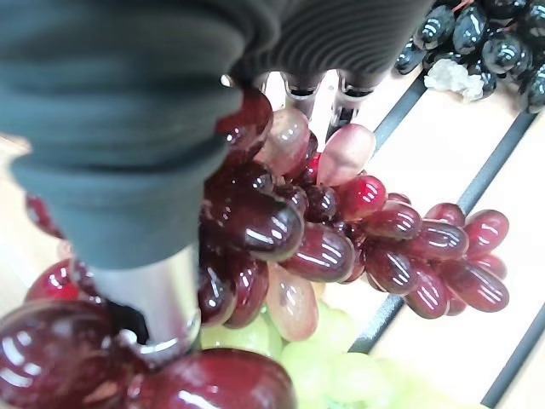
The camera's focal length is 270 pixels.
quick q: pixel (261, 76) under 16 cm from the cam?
yes
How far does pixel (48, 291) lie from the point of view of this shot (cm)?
Its depth is about 8.2 cm.
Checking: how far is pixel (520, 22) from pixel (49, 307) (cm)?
31.8 cm
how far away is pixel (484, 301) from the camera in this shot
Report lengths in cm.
Roughly 13.1 cm from the viewpoint.
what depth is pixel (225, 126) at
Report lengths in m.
It's 0.085 m away.
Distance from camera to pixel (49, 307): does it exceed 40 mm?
yes
